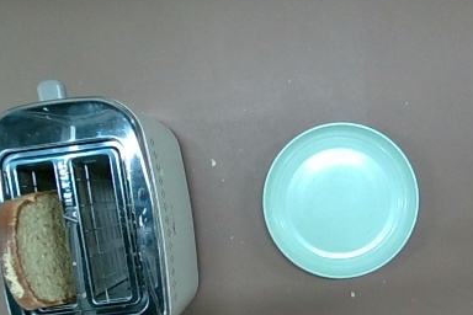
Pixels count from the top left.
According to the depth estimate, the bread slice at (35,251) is 0.419 metres from the camera.
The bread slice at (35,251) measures 0.062 metres across.
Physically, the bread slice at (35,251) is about 0.100 metres in length.
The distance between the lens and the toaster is 0.436 metres.
